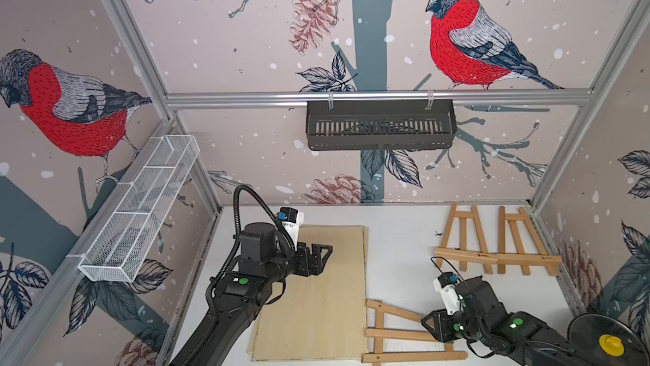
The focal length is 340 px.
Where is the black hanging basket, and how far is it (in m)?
(430, 125), 0.953 m
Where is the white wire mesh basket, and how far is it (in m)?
(120, 248), 0.717 m
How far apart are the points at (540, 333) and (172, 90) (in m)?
1.071
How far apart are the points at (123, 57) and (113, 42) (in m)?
0.033
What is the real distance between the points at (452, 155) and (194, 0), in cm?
82.9
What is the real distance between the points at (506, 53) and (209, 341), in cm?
95.9
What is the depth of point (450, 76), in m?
0.933
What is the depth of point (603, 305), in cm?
92.5
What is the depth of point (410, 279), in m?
1.023
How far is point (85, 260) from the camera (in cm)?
64.4
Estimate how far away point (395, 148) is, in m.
1.112
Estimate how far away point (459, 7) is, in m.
0.806
